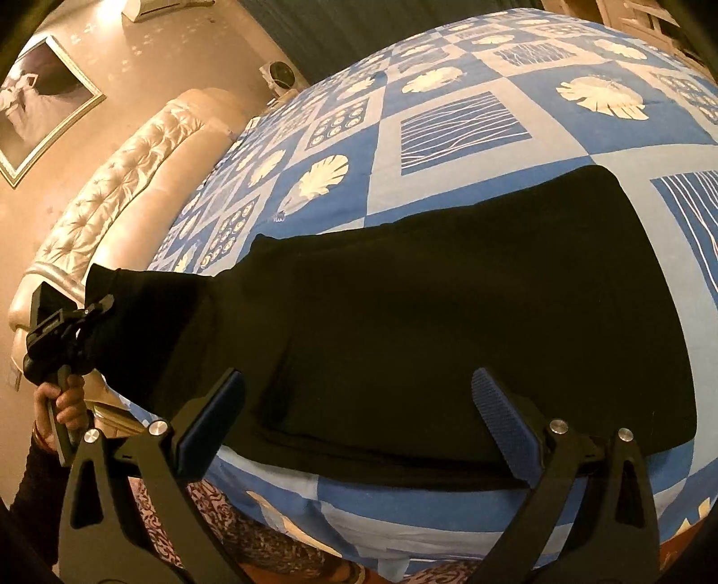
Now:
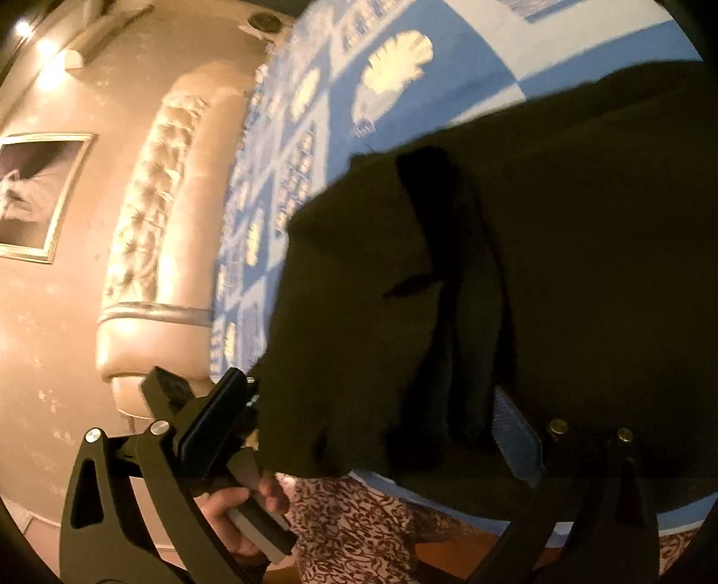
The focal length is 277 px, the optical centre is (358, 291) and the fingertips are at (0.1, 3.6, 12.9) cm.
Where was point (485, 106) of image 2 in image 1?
[338, 228]
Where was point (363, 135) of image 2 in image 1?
[275, 222]
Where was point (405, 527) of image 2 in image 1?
[228, 527]
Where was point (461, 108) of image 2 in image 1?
[328, 225]
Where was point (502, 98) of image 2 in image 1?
[351, 224]
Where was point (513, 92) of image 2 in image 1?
[360, 222]
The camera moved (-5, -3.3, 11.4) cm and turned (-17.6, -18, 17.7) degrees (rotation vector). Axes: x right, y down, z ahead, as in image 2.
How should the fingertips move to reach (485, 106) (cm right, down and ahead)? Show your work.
Same point in image 1: (338, 228)
Lens distortion: too large to triangulate
Depth by eye ~ 13.6 cm
Right of the camera ~ 8.2 cm
Down from the camera ~ -11.9 cm
From the fingertips = (right, down, depth) - fingertips = (8.2, -11.9, 13.6) - (0.1, 3.6, 12.9) = (8.1, -15.5, 0.7) cm
Between the fingers? no
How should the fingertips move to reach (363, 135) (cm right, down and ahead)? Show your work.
Same point in image 1: (275, 222)
Lens distortion: too large to triangulate
Depth by eye ~ 25.3 cm
Right of the camera ~ 0.5 cm
Down from the camera ~ -15.9 cm
From the fingertips = (right, down, depth) - fingertips = (0.5, -15.9, 25.3) - (0.1, 3.6, 12.9) = (0.4, -19.5, 12.4) cm
Between the fingers? no
